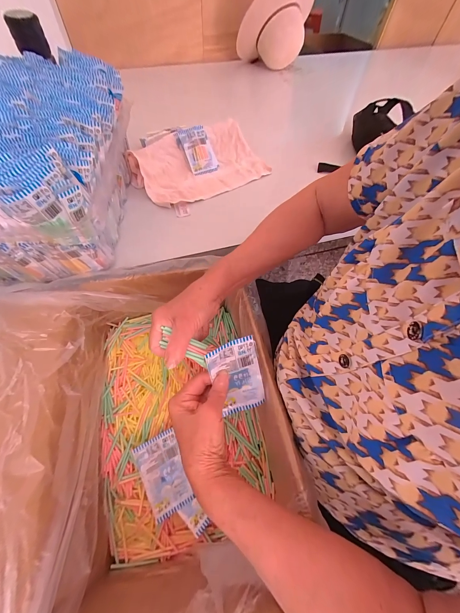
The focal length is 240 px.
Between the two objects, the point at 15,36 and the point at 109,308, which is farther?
the point at 15,36

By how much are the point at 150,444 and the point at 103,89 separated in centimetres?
57.4

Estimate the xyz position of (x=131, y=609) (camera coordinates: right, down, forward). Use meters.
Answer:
(-0.097, 0.298, 0.239)

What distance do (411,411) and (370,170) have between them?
0.232 meters

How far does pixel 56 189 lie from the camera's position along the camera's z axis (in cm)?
27.1

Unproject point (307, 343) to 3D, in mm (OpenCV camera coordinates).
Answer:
(97, 46, 308)

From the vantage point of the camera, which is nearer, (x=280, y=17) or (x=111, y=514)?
(x=111, y=514)

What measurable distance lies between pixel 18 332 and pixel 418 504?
1.336ft

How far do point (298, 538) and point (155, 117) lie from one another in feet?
5.500

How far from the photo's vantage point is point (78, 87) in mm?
347

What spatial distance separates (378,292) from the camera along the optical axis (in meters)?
0.229

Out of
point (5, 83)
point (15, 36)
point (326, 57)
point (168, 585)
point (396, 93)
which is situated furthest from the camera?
point (396, 93)

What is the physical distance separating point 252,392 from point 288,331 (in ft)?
0.318

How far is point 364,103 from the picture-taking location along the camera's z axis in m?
1.369

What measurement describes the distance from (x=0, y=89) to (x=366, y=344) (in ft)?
1.933

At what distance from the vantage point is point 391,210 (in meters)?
0.237

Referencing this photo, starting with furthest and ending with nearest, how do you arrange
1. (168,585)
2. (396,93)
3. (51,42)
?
(396,93) > (51,42) > (168,585)

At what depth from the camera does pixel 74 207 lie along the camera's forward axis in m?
0.284

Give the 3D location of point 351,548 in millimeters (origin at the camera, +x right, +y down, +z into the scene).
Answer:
(105, 211, 216)

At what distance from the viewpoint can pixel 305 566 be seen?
0.197 meters

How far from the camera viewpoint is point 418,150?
8.37 inches

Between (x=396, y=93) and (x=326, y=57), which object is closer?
(x=326, y=57)

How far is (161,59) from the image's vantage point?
4.252 feet
